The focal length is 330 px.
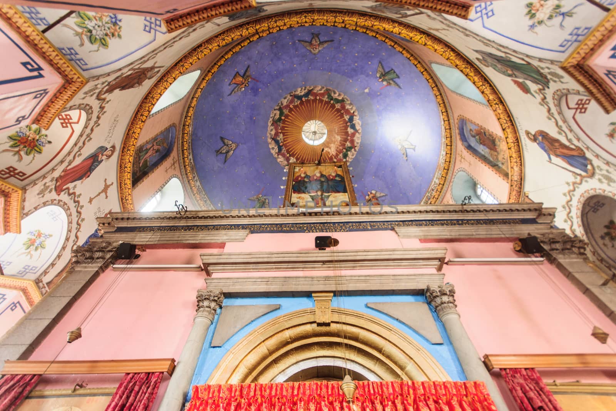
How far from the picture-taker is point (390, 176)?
1411 cm

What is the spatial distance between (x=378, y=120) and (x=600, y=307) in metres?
9.98

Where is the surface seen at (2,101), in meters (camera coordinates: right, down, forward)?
(-5.05, -1.71, 5.39)

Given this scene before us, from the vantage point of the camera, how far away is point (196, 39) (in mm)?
8992

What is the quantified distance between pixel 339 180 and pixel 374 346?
658cm

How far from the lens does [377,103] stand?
1360 centimetres

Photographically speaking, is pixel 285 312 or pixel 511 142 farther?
pixel 511 142

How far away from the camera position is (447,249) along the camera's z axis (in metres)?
7.46

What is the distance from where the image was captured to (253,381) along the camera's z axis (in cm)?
523

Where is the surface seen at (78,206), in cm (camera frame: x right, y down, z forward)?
(-610, 3, 866)

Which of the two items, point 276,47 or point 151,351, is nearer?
point 151,351

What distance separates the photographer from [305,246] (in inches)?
298

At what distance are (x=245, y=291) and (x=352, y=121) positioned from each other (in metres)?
9.95

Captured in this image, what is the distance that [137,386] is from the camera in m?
4.80

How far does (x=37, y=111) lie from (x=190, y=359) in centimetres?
524

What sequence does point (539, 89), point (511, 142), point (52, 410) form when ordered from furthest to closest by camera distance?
point (511, 142) → point (539, 89) → point (52, 410)

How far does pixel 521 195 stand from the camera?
30.5 ft

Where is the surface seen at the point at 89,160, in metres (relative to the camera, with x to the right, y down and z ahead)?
(-5.73, -1.18, 8.53)

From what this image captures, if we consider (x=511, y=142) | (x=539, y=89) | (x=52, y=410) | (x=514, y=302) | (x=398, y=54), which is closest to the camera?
(x=52, y=410)

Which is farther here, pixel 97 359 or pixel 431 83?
pixel 431 83

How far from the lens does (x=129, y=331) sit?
5762 mm

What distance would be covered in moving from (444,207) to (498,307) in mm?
3083

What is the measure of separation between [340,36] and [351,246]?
28.5 feet
